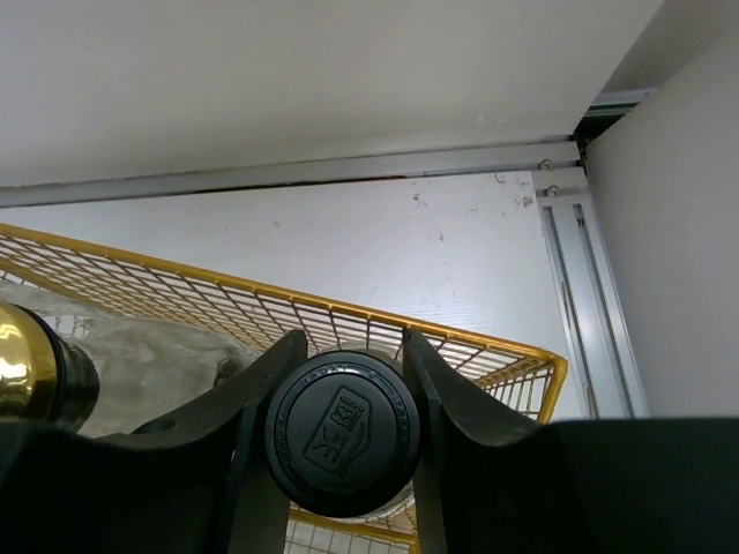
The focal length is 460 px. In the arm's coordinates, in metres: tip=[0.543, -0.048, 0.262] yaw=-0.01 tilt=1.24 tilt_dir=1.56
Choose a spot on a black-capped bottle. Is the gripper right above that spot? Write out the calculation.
Black-capped bottle: pixel (342, 431)
Spot straight below the gripper: (366, 407)
Gap right in the picture ≈ -0.001 m
Gap up in the picture ≈ -0.031 m
Picture right, in the arm's axes = (cos(yaw), sin(yaw)) = (cos(-0.01), sin(-0.01)) = (1.000, -0.010)
Picture up, in the arm's axes = (-sin(yaw), cos(yaw)) = (0.010, 1.000)
Move = gap right · picture right + gap up · picture up = -0.001 · (1.000, -0.010) + (-0.031) · (0.010, 1.000) = (-0.001, -0.031) m
Target = tip + move = (0.543, -0.048) + (-0.001, -0.031) = (0.542, -0.079) m
Distance to move = √((-0.001)² + (-0.031)²) = 0.031 m
Lined up (within 0.02 m)? 0.031 ≥ 0.02, so no
